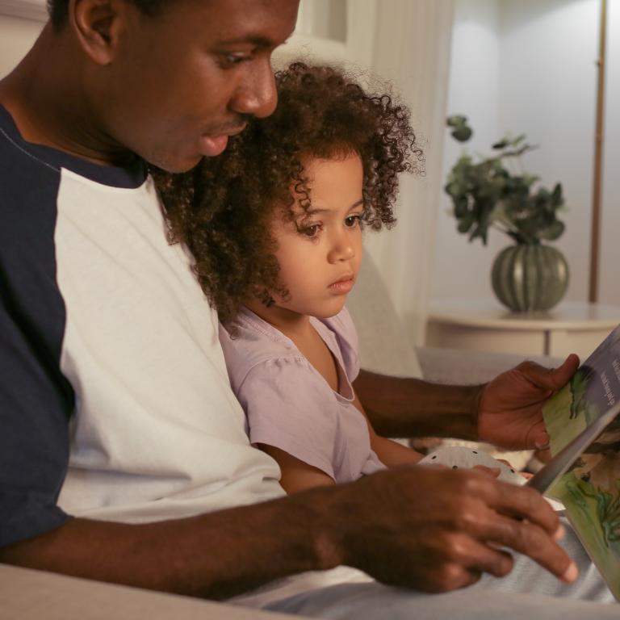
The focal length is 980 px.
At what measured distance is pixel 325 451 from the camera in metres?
1.14

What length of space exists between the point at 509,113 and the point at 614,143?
535 millimetres

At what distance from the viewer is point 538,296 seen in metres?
2.75

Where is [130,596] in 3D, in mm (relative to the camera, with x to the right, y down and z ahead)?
(-123, 196, 674)

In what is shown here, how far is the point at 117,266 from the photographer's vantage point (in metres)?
0.91

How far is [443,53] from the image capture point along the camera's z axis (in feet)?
9.41

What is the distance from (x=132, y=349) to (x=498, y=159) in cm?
206

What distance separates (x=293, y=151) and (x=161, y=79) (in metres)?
0.32

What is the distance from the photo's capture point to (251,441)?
1.06 metres

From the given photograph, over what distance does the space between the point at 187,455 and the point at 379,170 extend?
0.58m

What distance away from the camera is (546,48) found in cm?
450

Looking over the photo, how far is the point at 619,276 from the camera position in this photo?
14.2 ft

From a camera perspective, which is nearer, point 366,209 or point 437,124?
point 366,209

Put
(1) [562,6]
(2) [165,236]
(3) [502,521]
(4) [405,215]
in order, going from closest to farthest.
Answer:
1. (3) [502,521]
2. (2) [165,236]
3. (4) [405,215]
4. (1) [562,6]

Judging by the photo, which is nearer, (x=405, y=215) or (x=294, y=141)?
(x=294, y=141)

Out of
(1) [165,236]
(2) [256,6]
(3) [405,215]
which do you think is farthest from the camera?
(3) [405,215]

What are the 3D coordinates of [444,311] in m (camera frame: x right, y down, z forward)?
(0.38, 0.00, 2.80)

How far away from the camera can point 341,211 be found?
3.93ft

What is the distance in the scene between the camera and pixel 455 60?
4309 millimetres

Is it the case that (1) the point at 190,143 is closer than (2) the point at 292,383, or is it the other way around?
(1) the point at 190,143

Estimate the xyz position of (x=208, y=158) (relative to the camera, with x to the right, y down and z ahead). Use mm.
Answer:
(-119, -177, 1151)

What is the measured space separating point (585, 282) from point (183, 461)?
12.6 ft

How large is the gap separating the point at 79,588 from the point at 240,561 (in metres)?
0.14
